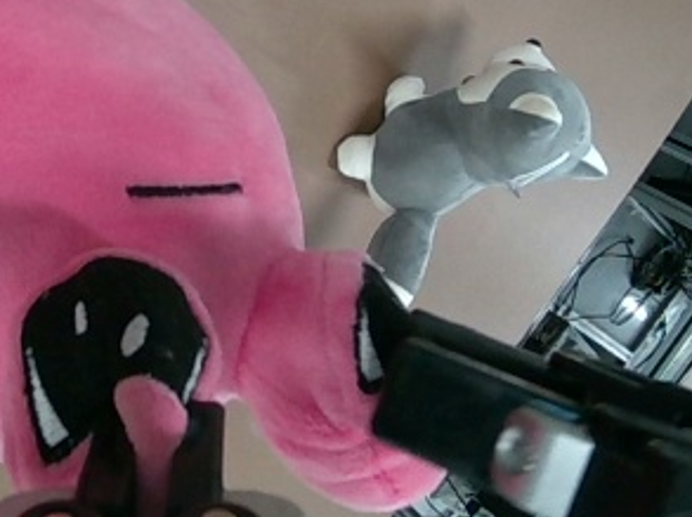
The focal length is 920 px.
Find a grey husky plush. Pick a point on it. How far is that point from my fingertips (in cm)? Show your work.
Where the fingertips would meet: at (160, 490), depth ≈ 16.4 cm
Grey husky plush: at (511, 128), depth ≈ 71.9 cm
Ahead = object depth - fingertip depth = 71.9 - 16.4 = 55.5 cm
Right of the fingertips ≈ 24.1 cm
Down from the fingertips ≈ -7.5 cm
Total distance = sqrt(ahead^2 + right^2 + down^2) = sqrt(55.5^2 + 24.1^2 + (-7.5)^2) = 61.0 cm
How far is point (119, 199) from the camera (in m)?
0.190
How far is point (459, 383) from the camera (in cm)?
21.4
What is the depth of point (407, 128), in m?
0.779
